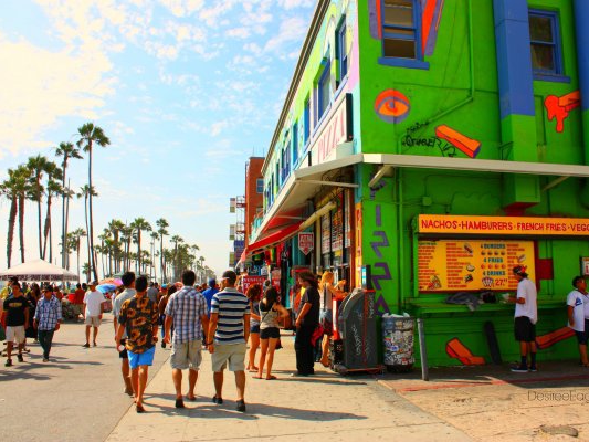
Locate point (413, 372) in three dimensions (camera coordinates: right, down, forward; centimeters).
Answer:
(211, 268, 900)

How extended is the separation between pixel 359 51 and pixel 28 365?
9622mm

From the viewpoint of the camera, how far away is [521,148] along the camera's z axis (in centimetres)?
994

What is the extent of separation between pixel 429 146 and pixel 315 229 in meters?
5.47

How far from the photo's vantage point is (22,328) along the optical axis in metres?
11.7

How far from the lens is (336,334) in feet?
30.6

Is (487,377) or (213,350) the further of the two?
(487,377)

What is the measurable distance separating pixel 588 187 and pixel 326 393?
7.02 meters

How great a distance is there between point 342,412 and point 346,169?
5.29 meters

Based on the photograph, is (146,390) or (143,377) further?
(146,390)

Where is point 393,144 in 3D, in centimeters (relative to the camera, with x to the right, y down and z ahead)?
(193, -149, 990)

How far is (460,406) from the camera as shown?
262 inches

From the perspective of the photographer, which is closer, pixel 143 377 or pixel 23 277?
pixel 143 377

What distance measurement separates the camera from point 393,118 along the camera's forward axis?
998 centimetres

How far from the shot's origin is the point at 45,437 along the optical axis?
230 inches

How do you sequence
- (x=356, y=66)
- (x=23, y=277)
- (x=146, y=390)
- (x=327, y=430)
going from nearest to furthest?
(x=327, y=430) < (x=146, y=390) < (x=356, y=66) < (x=23, y=277)

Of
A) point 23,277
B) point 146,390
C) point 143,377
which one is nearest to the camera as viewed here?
point 143,377

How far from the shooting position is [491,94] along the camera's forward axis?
1046cm

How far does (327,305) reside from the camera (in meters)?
10.1

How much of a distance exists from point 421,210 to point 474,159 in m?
1.38

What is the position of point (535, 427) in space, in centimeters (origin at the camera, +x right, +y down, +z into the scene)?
(272, 232, 570)

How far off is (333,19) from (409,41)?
2.44m

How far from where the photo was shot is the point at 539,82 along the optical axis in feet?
35.0
